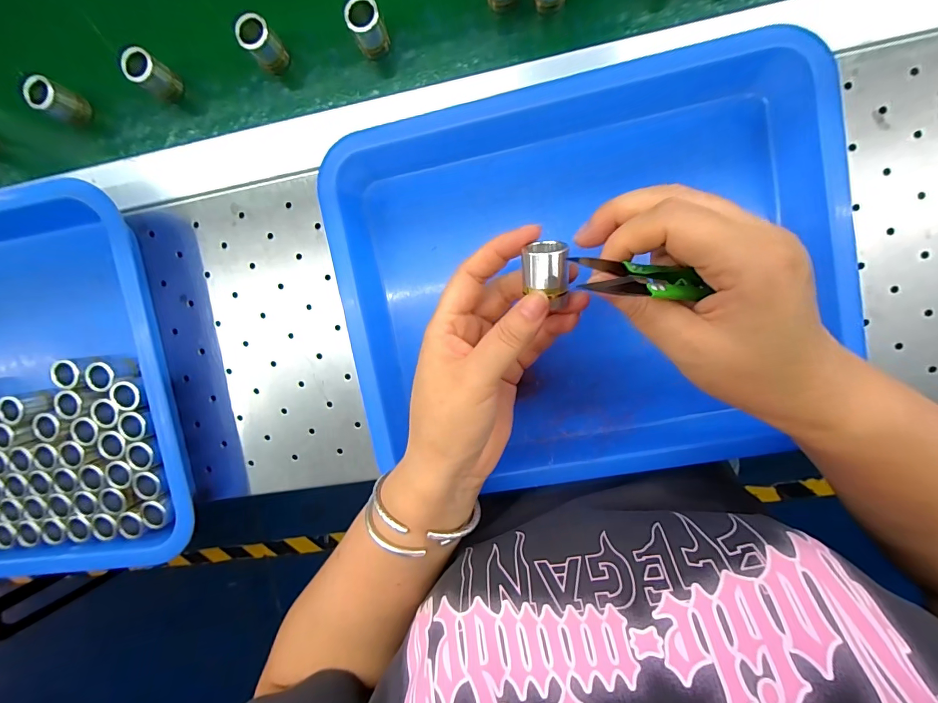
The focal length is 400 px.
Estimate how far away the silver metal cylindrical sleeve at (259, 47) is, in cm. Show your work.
Edges: (240, 15), (282, 73)
Actual size ≈ 5.1 cm
Size in the image = √((282 − 240)² + (73 − 15)²) = 72 px
Distance = focal length × actual size / size in the image = 400 × 5.1 / 72 = 28.3 cm
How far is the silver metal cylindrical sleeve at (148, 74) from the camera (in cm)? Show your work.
Edges: (121, 52), (180, 99)
Actual size ≈ 5.6 cm
Size in the image = √((180 − 121)² + (99 − 52)²) = 75 px
Distance = focal length × actual size / size in the image = 400 × 5.6 / 75 = 29.9 cm
